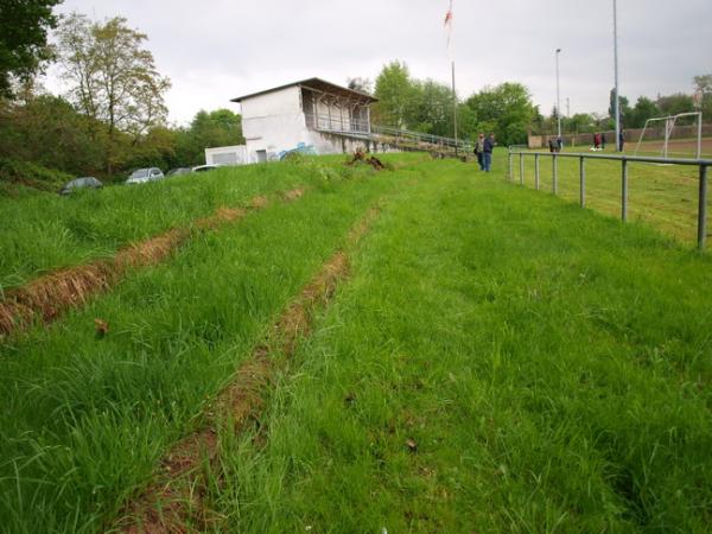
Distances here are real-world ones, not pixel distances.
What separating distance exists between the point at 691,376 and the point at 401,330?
6.30 ft

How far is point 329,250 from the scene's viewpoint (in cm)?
538

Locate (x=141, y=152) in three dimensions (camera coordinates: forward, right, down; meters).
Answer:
(36.56, -18.64, -9.97)

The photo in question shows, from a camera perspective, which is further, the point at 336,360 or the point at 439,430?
the point at 336,360

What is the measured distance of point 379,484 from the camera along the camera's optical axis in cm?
197

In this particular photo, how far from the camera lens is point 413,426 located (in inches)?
93.0

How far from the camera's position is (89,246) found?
14.4ft

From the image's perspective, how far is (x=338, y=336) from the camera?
11.0ft

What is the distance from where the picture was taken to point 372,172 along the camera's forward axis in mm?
15711

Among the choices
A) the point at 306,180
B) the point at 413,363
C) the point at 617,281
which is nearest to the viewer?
the point at 413,363

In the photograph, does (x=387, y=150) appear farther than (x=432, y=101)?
No

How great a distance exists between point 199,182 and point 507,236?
5.49 m

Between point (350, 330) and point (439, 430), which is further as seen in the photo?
point (350, 330)

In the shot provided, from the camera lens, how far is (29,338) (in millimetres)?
2926

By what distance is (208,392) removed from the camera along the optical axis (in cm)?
230

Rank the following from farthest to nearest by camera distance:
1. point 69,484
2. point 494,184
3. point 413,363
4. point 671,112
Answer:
point 671,112
point 494,184
point 413,363
point 69,484

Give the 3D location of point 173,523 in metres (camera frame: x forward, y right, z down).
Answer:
(1.67, -0.72, 1.02)

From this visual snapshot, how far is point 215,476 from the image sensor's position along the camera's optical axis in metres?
1.92

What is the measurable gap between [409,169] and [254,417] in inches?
734

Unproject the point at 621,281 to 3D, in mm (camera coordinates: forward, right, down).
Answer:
(4055, 2560, 143)

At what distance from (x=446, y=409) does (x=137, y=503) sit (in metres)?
1.64

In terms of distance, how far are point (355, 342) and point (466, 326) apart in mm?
997

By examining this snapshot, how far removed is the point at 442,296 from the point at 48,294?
11.4 ft
